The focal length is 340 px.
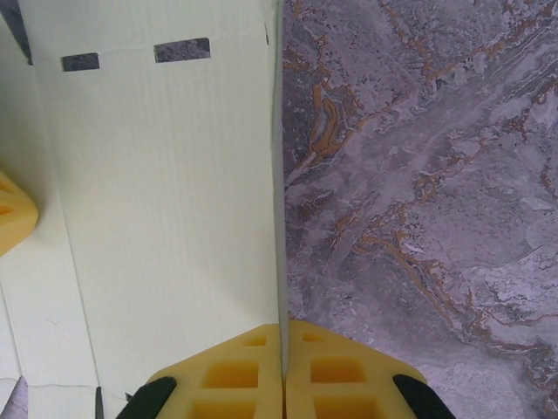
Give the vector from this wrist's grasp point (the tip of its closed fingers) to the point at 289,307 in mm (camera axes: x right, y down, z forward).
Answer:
(4, 11, 69)

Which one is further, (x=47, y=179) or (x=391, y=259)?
(x=391, y=259)

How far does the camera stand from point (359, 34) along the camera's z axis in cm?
13.6

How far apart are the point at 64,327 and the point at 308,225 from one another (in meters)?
0.117

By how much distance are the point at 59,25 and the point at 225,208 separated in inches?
3.40

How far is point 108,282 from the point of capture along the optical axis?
141 millimetres

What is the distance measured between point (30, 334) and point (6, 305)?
1.7 cm

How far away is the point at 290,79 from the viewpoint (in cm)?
14.0

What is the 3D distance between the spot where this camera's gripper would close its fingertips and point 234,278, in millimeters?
48

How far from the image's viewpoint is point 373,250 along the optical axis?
15.7 cm

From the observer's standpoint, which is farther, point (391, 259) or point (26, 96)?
point (391, 259)

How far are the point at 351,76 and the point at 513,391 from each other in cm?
17.9

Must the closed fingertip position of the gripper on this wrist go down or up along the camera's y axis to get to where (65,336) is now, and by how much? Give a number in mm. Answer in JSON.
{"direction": "down", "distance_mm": 21}

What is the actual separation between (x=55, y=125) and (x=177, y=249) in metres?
0.066

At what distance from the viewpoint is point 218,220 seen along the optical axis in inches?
5.15

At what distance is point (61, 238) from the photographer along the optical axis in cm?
14.0

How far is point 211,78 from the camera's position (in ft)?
0.395

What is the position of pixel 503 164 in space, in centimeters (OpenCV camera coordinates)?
(9.9, -2.0, 14.9)

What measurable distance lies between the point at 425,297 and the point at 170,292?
0.117 m

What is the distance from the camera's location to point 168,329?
0.470 feet

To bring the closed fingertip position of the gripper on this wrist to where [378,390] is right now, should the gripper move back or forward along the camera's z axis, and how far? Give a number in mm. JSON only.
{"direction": "back", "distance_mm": 35}

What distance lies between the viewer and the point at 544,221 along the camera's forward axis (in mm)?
155

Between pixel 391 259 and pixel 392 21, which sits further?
pixel 391 259

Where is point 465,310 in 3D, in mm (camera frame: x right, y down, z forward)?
(90, 49, 164)

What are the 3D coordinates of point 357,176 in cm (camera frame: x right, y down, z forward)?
(3.4, -1.4, 14.9)
